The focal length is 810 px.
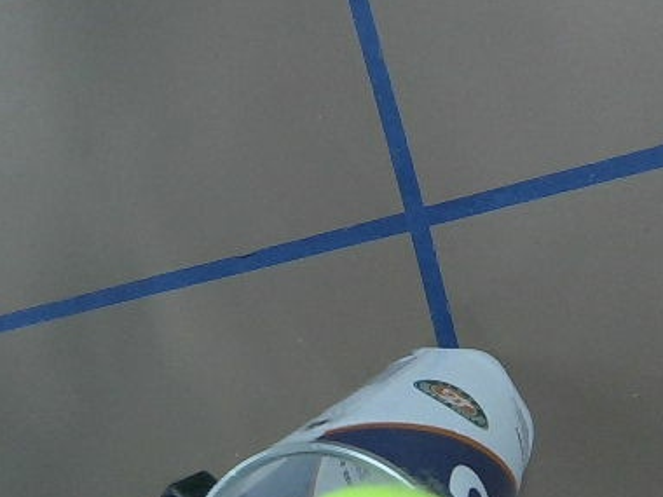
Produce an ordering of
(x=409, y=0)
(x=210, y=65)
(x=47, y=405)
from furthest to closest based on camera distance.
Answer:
(x=47, y=405) → (x=210, y=65) → (x=409, y=0)

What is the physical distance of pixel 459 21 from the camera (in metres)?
0.394

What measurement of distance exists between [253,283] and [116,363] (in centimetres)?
9.8

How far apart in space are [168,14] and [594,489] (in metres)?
0.328

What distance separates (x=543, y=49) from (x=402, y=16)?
7.2 centimetres

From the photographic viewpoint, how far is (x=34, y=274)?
1.558ft

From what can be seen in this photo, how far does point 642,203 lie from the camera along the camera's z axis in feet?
1.220

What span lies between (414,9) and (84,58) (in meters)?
0.194

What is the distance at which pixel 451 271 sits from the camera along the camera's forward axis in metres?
0.400

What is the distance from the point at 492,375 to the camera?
1.154 feet

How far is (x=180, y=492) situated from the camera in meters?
0.232

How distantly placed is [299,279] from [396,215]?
6.2cm

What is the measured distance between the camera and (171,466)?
1.478 feet

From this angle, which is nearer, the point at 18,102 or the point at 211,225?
the point at 211,225

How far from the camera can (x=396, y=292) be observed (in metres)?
0.408

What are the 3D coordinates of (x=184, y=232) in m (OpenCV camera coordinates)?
(-0.082, -0.009, 0.444)

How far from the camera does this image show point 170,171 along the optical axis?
0.445 meters

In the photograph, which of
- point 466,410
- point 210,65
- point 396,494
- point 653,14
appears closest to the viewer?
point 396,494

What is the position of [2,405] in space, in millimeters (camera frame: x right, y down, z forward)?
(-200, 95, 485)

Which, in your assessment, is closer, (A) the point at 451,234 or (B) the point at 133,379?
(A) the point at 451,234

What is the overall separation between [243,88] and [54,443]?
23.7 cm

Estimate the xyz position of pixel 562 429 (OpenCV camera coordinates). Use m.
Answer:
(0.109, 0.086, 0.386)

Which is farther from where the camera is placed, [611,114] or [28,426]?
[28,426]
